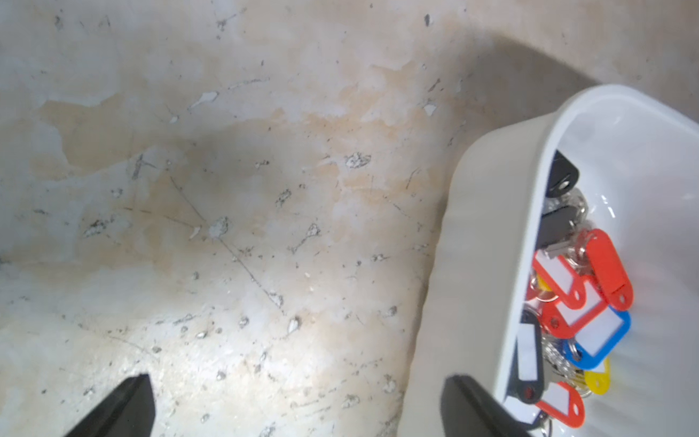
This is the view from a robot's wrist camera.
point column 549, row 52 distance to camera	9.3 inches
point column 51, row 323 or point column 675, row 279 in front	Point column 51, row 323
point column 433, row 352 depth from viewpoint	7.2 inches
